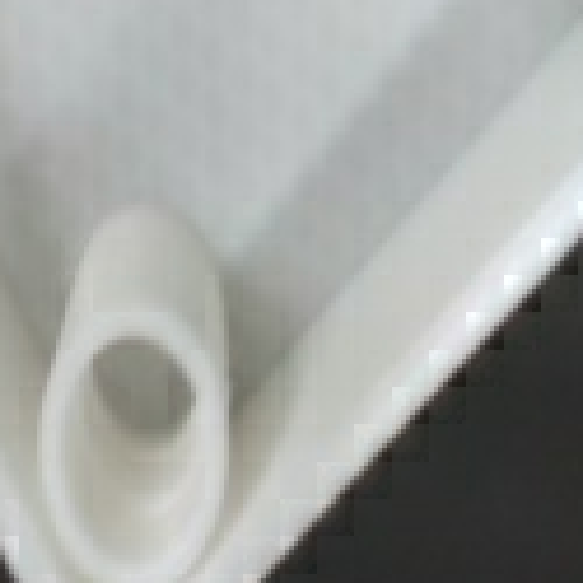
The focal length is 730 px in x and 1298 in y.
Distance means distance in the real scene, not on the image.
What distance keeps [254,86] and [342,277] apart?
3.0 centimetres

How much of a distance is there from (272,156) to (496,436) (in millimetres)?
64

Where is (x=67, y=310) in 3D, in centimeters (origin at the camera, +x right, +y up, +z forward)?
(-4.4, -0.2, 14.5)

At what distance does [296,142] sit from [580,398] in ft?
0.24

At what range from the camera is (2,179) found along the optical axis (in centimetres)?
14.7

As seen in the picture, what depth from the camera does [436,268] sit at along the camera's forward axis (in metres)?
0.14

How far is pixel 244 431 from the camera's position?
15.5 centimetres

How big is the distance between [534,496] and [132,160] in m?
0.10

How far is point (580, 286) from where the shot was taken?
6.55 inches

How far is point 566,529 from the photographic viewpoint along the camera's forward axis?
180 mm

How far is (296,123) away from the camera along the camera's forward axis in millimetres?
151

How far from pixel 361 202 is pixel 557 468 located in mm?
61

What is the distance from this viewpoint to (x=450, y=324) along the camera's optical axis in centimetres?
13.5

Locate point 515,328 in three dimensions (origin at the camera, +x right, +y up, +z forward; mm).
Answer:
(49, -4, 167)

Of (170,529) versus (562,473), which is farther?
(562,473)

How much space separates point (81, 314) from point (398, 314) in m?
0.06

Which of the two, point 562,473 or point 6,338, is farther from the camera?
point 562,473

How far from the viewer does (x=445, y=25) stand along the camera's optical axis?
0.15m

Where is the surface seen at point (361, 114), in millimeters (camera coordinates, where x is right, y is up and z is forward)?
(14, 21, 151)

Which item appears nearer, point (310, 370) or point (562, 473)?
point (310, 370)

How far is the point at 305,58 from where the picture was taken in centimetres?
14.8
